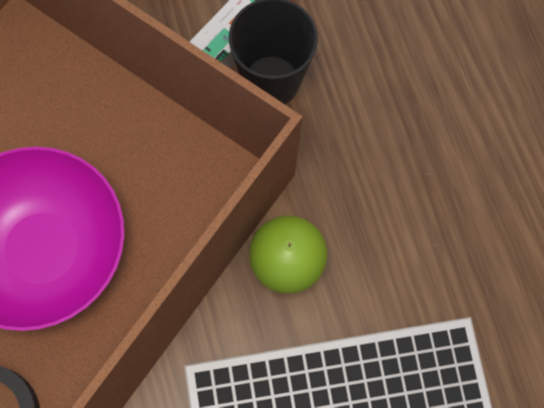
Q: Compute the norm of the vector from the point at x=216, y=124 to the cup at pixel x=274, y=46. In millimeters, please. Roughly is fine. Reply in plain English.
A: Close to 112 mm.
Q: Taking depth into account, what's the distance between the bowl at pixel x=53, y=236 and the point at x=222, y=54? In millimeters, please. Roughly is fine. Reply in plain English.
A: About 268 mm, straight-line.
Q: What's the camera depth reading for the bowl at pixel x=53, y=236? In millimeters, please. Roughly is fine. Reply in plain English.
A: I'd estimate 928 mm.
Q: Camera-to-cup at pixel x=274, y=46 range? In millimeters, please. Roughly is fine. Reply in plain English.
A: Roughly 976 mm.
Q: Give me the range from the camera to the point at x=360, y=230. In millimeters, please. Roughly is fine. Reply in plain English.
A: 942 mm or so.
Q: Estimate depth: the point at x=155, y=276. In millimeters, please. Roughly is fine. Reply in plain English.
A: About 921 mm from the camera.
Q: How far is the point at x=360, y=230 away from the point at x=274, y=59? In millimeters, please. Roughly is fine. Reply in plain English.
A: Roughly 222 mm in a straight line.
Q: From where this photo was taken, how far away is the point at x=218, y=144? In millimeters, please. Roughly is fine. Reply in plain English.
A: Depth: 965 mm.
